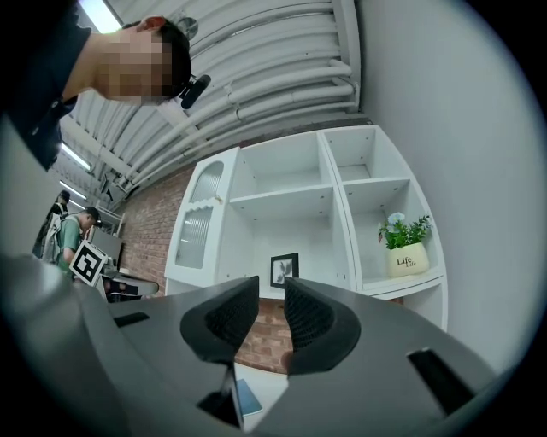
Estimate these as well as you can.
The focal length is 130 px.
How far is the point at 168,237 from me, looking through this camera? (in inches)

around 39.9 inches

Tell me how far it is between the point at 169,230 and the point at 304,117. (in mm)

around 1705 millimetres

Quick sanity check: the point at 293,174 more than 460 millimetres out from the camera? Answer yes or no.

yes

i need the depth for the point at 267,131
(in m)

around 1.167 metres

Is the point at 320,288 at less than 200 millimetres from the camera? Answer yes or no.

yes

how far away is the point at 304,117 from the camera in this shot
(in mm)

around 1050 millimetres

